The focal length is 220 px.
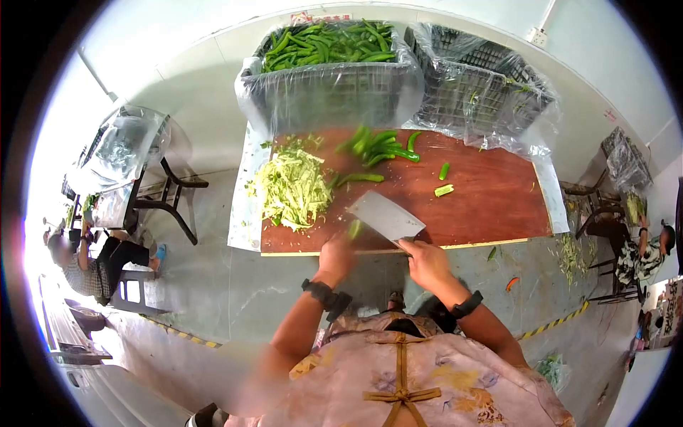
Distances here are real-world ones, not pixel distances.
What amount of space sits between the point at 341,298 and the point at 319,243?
17.9 cm

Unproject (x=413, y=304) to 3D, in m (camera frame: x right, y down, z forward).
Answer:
(0.296, 0.439, 1.151)

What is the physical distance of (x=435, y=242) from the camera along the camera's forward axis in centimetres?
56.4

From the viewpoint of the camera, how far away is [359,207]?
0.557 metres

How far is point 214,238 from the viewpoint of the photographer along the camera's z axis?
1.258m

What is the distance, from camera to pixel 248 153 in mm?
634

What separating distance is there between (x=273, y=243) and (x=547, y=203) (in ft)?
3.160

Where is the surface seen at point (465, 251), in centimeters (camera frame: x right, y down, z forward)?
(68.2, 16.6, 130.6)

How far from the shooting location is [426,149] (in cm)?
65.5

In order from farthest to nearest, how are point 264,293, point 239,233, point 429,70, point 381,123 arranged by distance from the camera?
1. point 264,293
2. point 381,123
3. point 239,233
4. point 429,70

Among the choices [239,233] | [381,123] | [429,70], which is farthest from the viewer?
[381,123]

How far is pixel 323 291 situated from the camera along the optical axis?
0.410 metres

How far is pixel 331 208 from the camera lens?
1.919 feet

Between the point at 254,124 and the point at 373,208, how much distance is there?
17.51 inches

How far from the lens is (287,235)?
1.837 feet

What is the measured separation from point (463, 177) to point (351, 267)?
779 millimetres

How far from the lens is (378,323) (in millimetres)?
399

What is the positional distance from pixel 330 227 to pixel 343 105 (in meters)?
0.345

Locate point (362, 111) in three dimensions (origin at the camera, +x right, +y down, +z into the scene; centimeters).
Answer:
(0.4, -34.0, 58.4)

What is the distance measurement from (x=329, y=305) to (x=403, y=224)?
0.250 metres

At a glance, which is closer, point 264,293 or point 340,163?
point 340,163

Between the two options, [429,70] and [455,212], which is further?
[455,212]

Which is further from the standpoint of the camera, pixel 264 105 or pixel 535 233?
pixel 535 233
